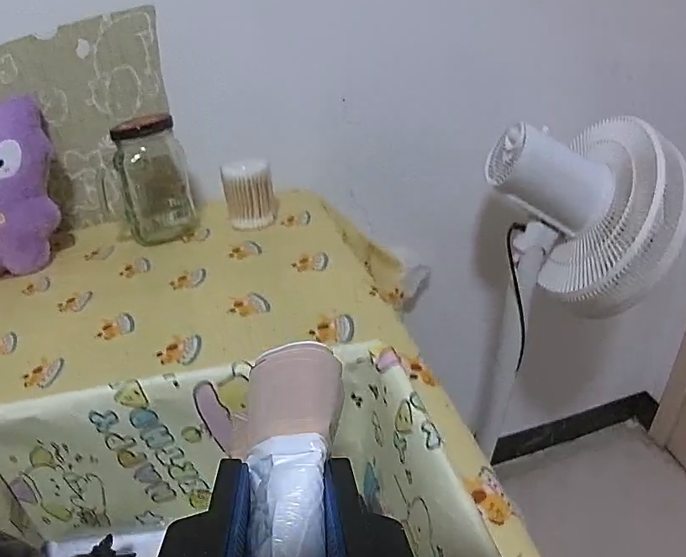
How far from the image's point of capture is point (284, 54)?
0.617 metres

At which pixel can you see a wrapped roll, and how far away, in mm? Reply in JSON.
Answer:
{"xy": [291, 439], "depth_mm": 112}

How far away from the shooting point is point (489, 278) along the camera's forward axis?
2.807 feet

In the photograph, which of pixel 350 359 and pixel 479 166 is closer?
pixel 350 359

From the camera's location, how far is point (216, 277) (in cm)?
47.1

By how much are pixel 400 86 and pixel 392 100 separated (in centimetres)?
2.4

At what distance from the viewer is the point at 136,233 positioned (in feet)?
1.808

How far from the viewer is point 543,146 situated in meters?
0.580

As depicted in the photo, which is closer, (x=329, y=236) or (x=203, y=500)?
(x=203, y=500)

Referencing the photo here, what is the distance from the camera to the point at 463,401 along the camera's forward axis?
971 mm

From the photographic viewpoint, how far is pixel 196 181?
0.657 meters

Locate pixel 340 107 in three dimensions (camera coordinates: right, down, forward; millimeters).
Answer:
(1, -229, 666)

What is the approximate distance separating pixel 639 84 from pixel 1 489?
99.5cm

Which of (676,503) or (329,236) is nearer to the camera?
(329,236)

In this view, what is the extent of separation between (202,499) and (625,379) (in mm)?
1193

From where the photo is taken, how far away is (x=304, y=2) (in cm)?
59.3

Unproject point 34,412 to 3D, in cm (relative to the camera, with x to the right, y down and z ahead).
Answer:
(-12.2, 5.1, 17.4)

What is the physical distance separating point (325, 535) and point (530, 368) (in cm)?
99.2
